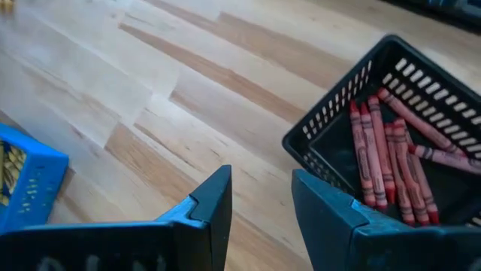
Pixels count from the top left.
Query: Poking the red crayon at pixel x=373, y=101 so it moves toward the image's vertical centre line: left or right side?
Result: right
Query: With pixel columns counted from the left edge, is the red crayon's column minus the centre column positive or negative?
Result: positive
